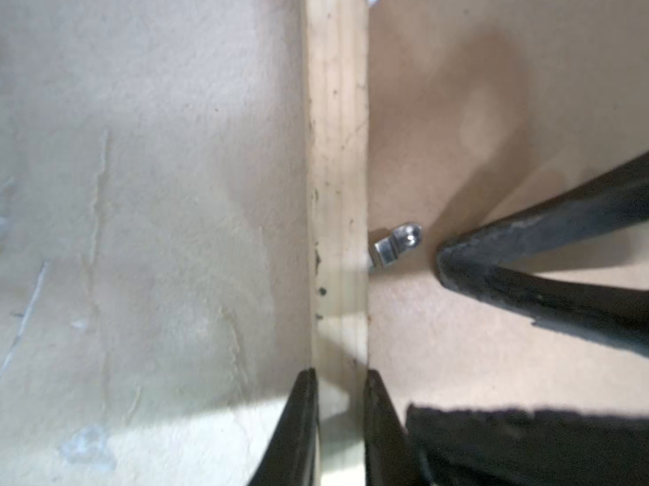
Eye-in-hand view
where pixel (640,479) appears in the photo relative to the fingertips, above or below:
below
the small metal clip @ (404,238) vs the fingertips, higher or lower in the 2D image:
higher
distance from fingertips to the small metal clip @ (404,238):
0.050 m
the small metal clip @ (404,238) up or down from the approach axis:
up
